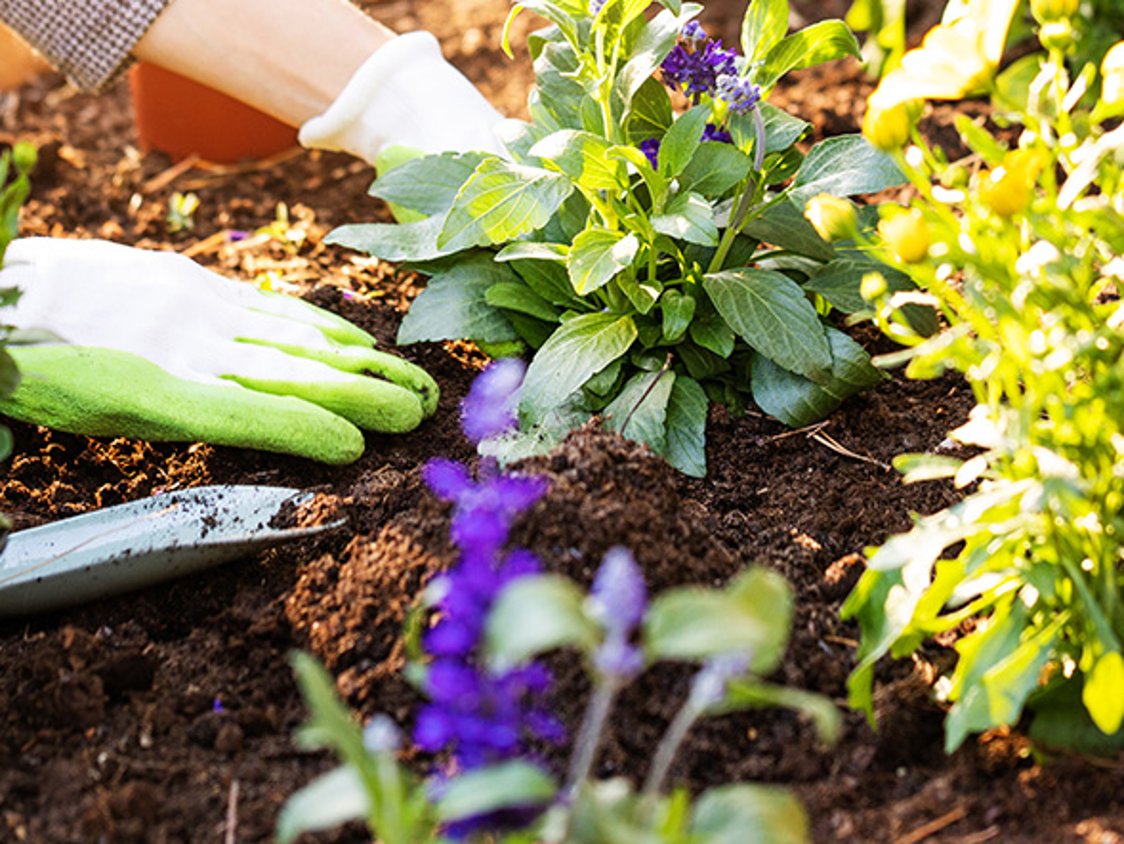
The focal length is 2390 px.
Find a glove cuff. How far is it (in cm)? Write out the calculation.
Position in the image: (405, 105)
Edges: (298, 128), (481, 96)
Apparent size = sqrt((481 - 298)^2 + (128 - 96)^2) = 186 px
True size ≈ 8.6 cm
Distance = focal length * true size / apparent size = 2390 * 8.6 / 186 = 110.5 cm
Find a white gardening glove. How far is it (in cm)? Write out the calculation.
Position in the image: (191, 354)
Edges: (4, 312), (432, 411)
Apparent size = sqrt((432 - 4)^2 + (411 - 312)^2) = 439 px
True size ≈ 18.2 cm
Distance = focal length * true size / apparent size = 2390 * 18.2 / 439 = 99.1 cm
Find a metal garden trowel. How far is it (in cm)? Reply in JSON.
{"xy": [92, 548], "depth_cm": 88.6}
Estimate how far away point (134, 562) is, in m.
0.886
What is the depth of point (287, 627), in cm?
87.1
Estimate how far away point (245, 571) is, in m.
0.911
